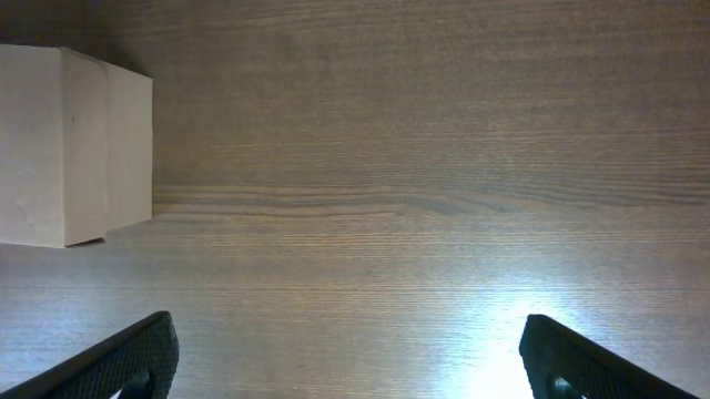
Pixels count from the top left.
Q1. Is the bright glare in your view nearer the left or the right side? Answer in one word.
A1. Right

Q2. The spot at pixel (683, 137): less than 0.1 meters from camera? Return a boolean.
A2. False

Q3. What is the depth value of the spot at pixel (381, 353)?
A3. 0.350 meters.

Q4. what depth is the container seen at (67, 144) at
A4. 0.246 meters.

Q5. What's the distance from my viewpoint to the spot at pixel (73, 296)?
A5. 0.365 meters.

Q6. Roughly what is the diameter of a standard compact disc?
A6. About 12 centimetres

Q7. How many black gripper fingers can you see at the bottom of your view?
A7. There are two black gripper fingers.

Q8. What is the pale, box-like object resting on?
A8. It is resting on a brown wood-grain surface.

